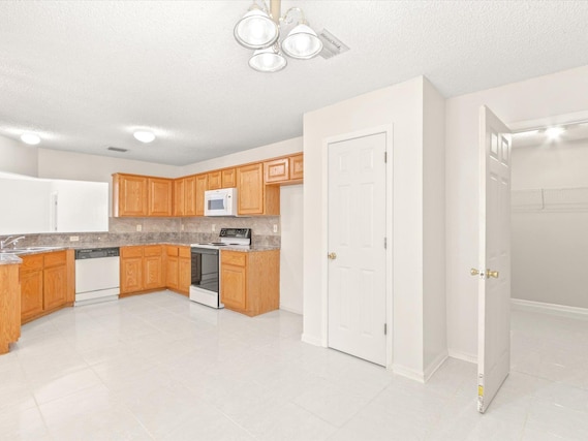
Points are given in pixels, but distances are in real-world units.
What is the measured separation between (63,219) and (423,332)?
5332 mm

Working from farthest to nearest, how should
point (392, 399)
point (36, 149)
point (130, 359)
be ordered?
point (36, 149) > point (130, 359) > point (392, 399)

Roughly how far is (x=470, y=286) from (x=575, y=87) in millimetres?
1789

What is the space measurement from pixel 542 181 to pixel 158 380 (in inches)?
216

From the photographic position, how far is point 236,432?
191 centimetres

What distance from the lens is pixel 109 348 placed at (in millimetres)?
3144

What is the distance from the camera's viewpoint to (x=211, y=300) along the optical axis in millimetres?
4693

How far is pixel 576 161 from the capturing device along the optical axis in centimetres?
441

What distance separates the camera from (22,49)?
2155mm

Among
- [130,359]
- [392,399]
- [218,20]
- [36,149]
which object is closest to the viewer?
[218,20]

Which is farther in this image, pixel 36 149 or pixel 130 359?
pixel 36 149

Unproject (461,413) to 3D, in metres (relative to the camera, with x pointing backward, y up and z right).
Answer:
(-2.11, -1.28, 1.11)

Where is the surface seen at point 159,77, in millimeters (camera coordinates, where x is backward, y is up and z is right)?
(-2596, 1176, -1109)

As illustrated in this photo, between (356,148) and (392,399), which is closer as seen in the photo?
(392,399)

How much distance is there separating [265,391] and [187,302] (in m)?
3.05

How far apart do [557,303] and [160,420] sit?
5196 mm

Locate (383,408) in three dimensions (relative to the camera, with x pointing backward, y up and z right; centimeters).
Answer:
(-217, -129, 61)

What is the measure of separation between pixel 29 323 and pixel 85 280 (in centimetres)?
98

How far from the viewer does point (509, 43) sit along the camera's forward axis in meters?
2.13

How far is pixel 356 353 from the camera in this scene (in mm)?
2986

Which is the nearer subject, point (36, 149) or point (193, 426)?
point (193, 426)

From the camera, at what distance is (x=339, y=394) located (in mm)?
2346

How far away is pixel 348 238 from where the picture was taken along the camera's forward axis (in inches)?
121
